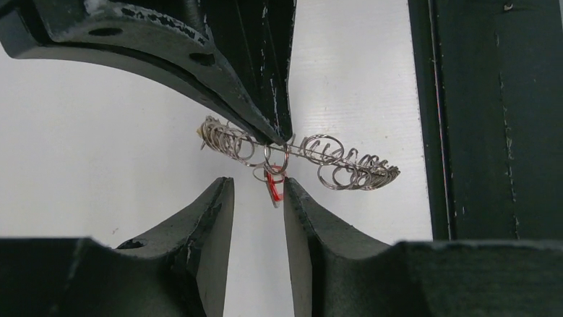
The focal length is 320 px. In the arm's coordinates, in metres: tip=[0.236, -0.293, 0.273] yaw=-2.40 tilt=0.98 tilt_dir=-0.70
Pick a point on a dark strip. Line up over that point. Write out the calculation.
Dark strip: at (492, 114)
Spot straight below the gripper: (297, 178)
Error right in the image ≈ 0.227 m
Error up in the image ≈ 0.075 m
Image right, in the arm's axes = (cos(yaw), sin(yaw)) = (cos(-2.40), sin(-2.40)) = (-0.737, -0.675)
Image up, in the arm's axes = (-sin(yaw), cos(yaw)) = (0.675, -0.737)
Move = error right × image right + error up × image up = 0.227 × (-0.737, -0.675) + 0.075 × (0.675, -0.737) = (-0.117, -0.209) m
Target = tip + move = (0.236, -0.293) + (-0.117, -0.209) = (0.119, -0.502) m
Distance to move = √((-0.117)² + (-0.209)²) = 0.240 m
Lined up before the move (within 0.02 m)? 0.240 ≥ 0.02, so no
